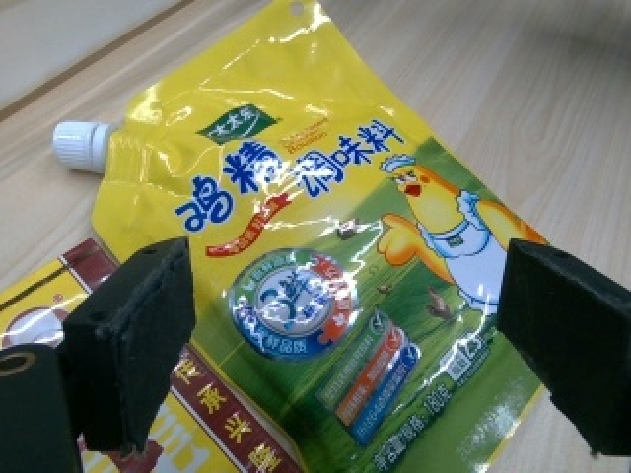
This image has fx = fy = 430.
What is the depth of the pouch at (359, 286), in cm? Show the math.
Actual size ≈ 20.1 cm
Edges: (162, 81), (506, 440)
Size in the image = √((506 - 162)² + (440 - 81)²) = 497 px
Distance from the camera = focal length · actual size / size in the image = 430 · 20.1 / 497 = 17.4 cm
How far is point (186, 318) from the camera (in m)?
0.091
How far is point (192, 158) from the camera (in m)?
0.178
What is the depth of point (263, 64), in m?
0.211
